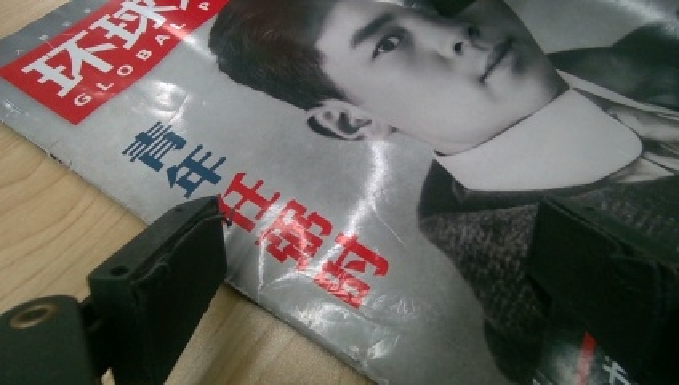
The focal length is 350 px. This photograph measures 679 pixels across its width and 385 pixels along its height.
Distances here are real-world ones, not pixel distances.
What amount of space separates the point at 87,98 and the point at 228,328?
10.3 centimetres

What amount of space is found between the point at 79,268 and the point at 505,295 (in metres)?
0.122

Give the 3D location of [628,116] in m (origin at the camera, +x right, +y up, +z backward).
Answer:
(0.093, 0.025, -0.112)

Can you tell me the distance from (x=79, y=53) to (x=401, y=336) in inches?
6.43

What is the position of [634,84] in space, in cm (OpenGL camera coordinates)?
(10.2, 3.8, -11.9)

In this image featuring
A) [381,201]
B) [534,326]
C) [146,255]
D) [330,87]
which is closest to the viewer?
[146,255]

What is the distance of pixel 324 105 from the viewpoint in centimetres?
12.7

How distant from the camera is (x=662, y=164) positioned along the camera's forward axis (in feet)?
0.335

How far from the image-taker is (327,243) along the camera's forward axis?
10.2 centimetres

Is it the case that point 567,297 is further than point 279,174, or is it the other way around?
point 279,174

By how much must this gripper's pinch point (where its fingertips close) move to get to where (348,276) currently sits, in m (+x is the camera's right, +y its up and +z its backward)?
(-0.007, -0.016, 0.016)

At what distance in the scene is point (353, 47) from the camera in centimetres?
14.1

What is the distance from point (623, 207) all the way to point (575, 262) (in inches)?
1.54

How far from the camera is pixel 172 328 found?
6.5cm

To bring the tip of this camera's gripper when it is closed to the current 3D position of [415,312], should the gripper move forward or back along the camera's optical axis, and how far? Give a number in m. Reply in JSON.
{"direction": "back", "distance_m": 0.021}

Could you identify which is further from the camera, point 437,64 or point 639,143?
point 437,64

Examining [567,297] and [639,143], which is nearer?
[567,297]

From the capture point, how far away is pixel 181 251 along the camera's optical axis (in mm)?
68

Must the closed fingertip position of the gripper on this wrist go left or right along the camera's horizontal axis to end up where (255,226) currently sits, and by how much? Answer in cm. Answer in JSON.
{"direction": "left", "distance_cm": 3.5}

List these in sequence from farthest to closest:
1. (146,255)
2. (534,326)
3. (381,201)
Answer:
(381,201), (534,326), (146,255)

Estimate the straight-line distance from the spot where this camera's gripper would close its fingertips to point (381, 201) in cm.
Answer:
0.8

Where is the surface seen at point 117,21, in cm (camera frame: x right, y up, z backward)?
(-9.7, 7.5, -15.1)

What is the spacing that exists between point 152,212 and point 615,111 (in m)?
0.152

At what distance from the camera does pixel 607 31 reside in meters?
0.136

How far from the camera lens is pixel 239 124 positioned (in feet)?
0.404

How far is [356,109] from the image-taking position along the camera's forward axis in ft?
0.412
